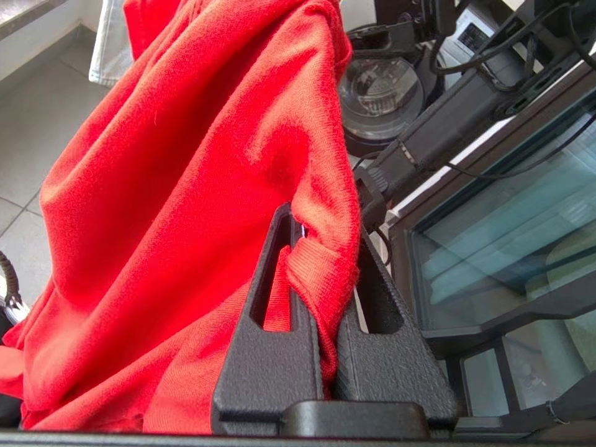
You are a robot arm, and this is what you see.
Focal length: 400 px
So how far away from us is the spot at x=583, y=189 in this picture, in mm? 1412 mm
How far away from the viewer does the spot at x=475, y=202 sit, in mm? 1626 mm
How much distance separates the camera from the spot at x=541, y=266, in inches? 58.5 in
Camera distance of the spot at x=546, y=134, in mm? 1451 mm
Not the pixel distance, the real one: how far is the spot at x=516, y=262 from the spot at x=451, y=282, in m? 0.253 m
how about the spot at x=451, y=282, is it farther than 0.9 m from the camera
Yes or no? Yes
